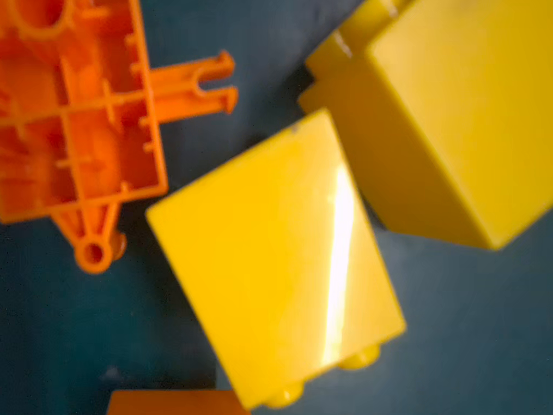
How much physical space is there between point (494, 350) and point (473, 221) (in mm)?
59

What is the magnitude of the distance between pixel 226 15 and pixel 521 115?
0.06 metres

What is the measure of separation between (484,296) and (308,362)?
0.07 meters

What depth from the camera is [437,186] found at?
0.256ft

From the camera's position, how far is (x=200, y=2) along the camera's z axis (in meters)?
0.09

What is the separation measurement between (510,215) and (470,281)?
0.131 ft

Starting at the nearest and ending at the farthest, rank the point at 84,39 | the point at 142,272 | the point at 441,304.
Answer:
the point at 84,39 → the point at 142,272 → the point at 441,304

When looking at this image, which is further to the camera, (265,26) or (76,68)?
(265,26)

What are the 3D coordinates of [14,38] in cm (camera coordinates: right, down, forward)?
(-4.5, -2.7, 5.9)

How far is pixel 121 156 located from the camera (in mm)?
68

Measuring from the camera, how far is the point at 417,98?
0.07 m

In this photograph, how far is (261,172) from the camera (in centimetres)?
6.5

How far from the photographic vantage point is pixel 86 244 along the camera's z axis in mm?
62

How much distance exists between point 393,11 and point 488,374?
0.309ft

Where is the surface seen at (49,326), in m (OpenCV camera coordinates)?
(-0.058, 0.028, 0.081)

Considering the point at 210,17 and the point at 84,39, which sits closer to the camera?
the point at 84,39

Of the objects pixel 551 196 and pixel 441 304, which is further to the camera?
pixel 441 304

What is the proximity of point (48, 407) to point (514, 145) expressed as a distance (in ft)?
0.38

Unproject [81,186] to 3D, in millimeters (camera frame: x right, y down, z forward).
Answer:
(-34, -4, 59)

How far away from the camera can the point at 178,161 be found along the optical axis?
0.09 meters

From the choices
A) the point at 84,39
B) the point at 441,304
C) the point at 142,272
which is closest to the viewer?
the point at 84,39

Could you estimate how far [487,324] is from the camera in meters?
0.12

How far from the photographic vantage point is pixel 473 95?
7.6cm
